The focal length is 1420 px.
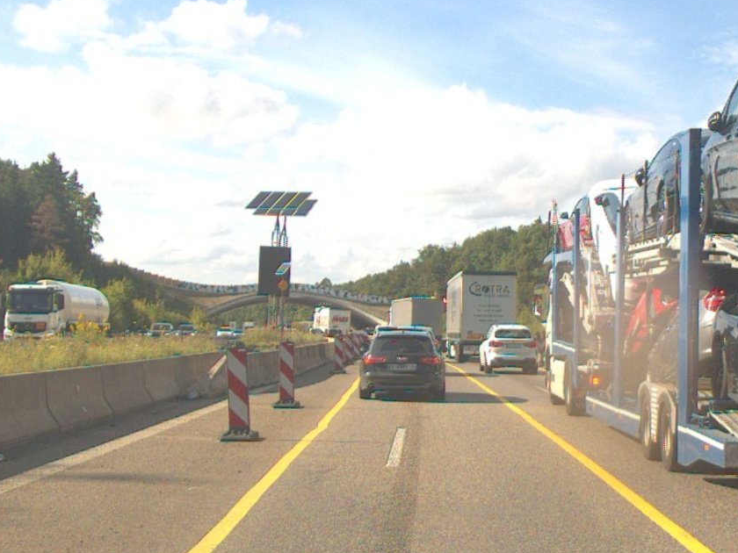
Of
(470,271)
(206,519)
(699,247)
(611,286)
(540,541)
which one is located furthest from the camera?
(470,271)

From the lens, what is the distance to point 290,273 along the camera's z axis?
6241 cm

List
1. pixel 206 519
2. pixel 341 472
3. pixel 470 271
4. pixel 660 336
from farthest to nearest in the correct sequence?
pixel 470 271 > pixel 660 336 > pixel 341 472 > pixel 206 519

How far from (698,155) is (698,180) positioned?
24 centimetres

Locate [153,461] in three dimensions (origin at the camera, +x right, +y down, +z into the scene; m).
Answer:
(-2.42, 1.99, 16.12)

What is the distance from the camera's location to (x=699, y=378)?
1395 centimetres

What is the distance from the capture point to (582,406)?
976 inches

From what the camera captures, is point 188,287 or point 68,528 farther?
point 188,287

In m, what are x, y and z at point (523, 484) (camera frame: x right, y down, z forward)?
(1.52, 1.95, 13.83)

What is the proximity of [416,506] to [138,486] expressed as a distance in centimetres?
300

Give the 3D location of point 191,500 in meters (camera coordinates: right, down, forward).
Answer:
(-1.57, 1.89, 12.62)

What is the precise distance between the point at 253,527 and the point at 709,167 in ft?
19.9

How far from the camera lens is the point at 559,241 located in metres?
27.6

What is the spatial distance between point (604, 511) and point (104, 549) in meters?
4.43

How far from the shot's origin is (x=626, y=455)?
57.3ft

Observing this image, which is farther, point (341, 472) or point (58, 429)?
point (58, 429)

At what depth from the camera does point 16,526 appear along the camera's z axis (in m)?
10.9

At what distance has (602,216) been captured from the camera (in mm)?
24501

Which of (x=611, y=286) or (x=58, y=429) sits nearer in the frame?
(x=58, y=429)

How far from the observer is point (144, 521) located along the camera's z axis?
11.2m

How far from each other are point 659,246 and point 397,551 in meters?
8.75

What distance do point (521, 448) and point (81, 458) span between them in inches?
216

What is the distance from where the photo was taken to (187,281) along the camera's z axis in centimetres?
1927
